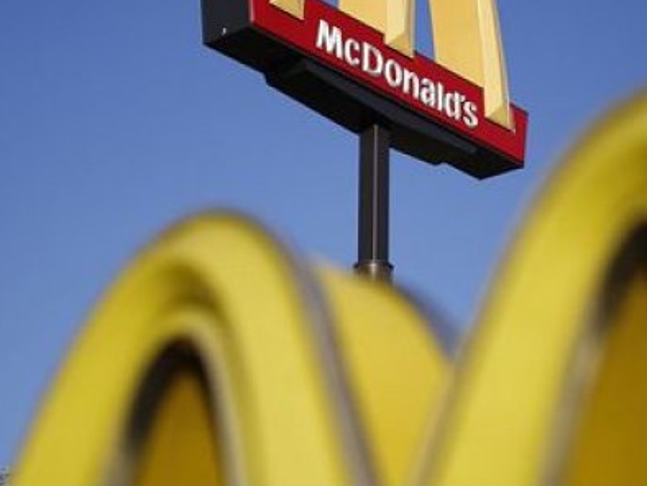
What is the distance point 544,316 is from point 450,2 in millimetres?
16108

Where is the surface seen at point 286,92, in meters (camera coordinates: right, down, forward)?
(-0.50, -2.07, 21.15)

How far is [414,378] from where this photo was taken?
9.32m

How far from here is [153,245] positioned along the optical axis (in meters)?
9.75

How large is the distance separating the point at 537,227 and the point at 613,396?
119cm

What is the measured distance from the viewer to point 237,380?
878 centimetres

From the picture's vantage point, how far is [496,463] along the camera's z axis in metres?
7.44

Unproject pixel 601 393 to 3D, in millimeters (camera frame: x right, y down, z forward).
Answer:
(1506, 816, 8209)

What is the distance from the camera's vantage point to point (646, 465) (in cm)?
845

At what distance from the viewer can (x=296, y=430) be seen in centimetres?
828

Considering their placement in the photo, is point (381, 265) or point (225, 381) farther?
point (381, 265)

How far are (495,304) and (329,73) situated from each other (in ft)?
42.7

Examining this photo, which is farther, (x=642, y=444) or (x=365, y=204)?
(x=365, y=204)

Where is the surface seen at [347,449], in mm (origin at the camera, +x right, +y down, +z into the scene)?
(127, 1088, 8110)

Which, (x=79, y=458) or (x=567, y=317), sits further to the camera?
(x=79, y=458)

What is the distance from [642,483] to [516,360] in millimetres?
1386

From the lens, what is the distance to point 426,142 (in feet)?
74.1

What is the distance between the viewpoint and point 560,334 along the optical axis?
297 inches

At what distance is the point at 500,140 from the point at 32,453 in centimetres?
1441

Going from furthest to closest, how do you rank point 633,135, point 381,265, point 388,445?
point 381,265 → point 388,445 → point 633,135

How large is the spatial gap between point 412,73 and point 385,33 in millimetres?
795

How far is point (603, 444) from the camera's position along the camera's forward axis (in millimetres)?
8304

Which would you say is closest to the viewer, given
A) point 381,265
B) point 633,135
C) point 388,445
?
point 633,135
